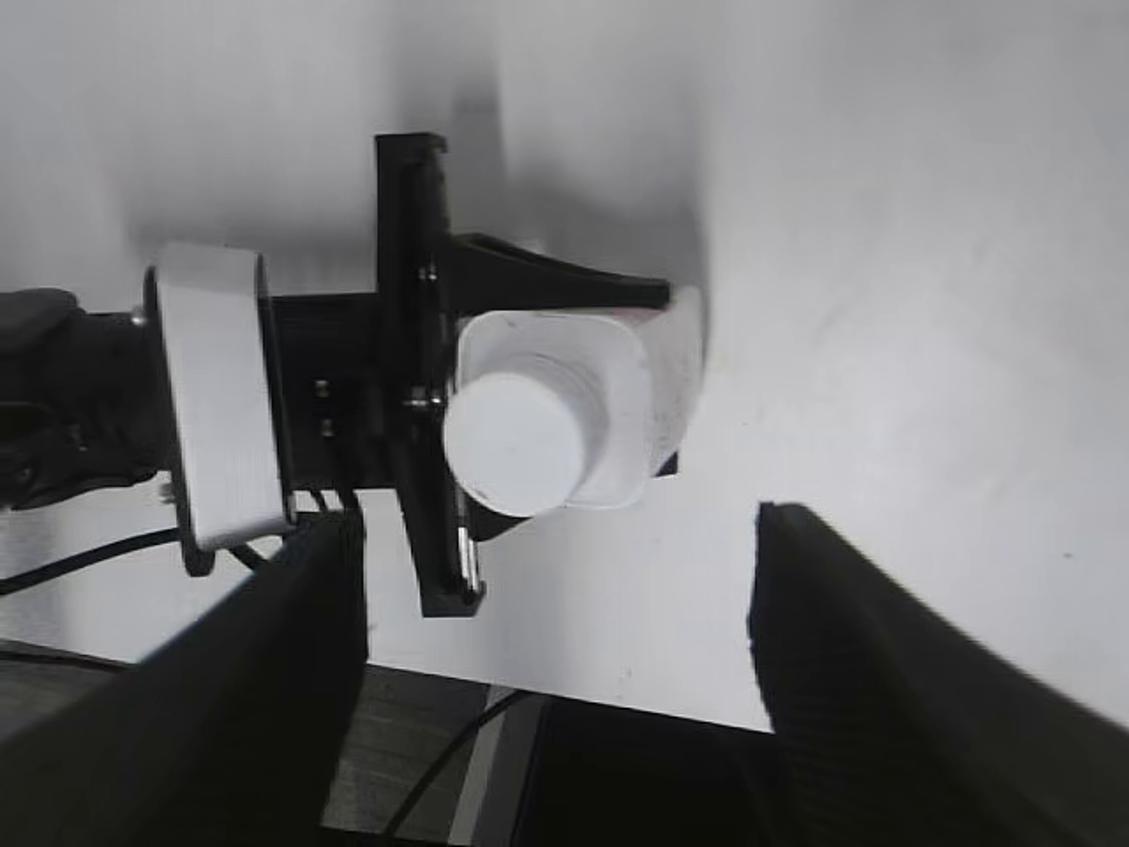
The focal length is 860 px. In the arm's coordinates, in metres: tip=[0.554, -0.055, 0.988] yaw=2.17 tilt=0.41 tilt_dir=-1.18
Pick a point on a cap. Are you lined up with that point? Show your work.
Cap: at (515, 438)
Going straight down, the gripper lands at: (781, 278)
Error right in the image ≈ -0.043 m
Error up in the image ≈ -0.018 m
Image right, in the arm's axes = (cos(yaw), sin(yaw)) = (cos(2.17), sin(2.17)) = (-0.564, 0.826)
Image up, in the arm's axes = (-sin(yaw), cos(yaw)) = (-0.826, -0.564)
Move = error right × image right + error up × image up = -0.043 × (-0.564, 0.826) + (-0.018) × (-0.826, -0.564) = (0.039, -0.025) m
Goal = tip + move = (0.554, -0.055) + (0.039, -0.025) = (0.593, -0.080) m
Distance to move = √(0.039² + (-0.025)²) = 0.046 m
Lined up (within 0.02 m)? 0.046 ≥ 0.02, so no
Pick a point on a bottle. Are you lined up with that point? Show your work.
Bottle: at (637, 378)
Going straight down, the gripper lands at: (781, 278)
Error right in the image ≈ -0.023 m
Error up in the image ≈ -0.009 m
Image right, in the arm's axes = (cos(yaw), sin(yaw)) = (cos(2.17), sin(2.17)) = (-0.564, 0.826)
Image up, in the arm's axes = (-sin(yaw), cos(yaw)) = (-0.826, -0.564)
Move = error right × image right + error up × image up = -0.023 × (-0.564, 0.826) + (-0.009) × (-0.826, -0.564) = (0.020, -0.014) m
Goal = tip + move = (0.554, -0.055) + (0.020, -0.014) = (0.574, -0.069) m
Distance to move = √(0.020² + (-0.014)²) = 0.024 m
Lined up (within 0.02 m)? 0.024 ≥ 0.02, so no
